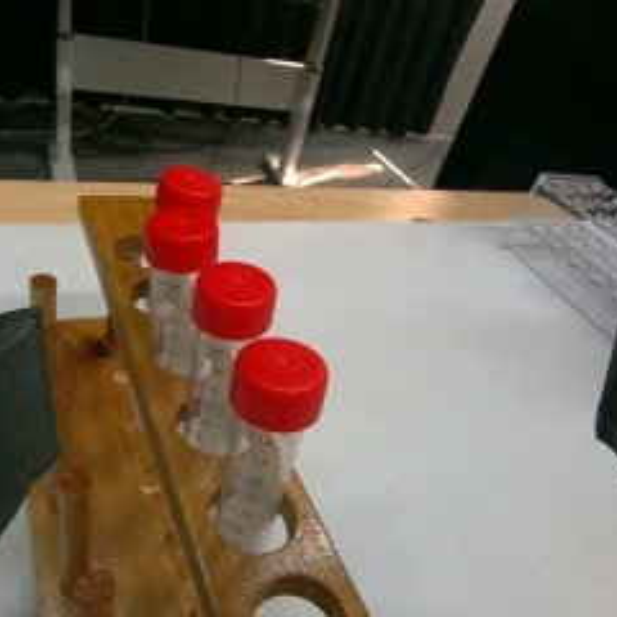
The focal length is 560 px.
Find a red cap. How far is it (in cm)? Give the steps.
Location: (281, 374)
Endpoints: (232, 385), (325, 385)
Apparent size = 325 - 232 = 93 px
True size ≈ 2.0 cm
Distance = focal length × true size / apparent size = 560 × 2.0 / 93 = 12.0 cm
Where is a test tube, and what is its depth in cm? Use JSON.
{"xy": [237, 286], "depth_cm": 13.9}
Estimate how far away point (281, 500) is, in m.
0.139
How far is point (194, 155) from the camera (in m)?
1.963
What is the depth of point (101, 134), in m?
1.918
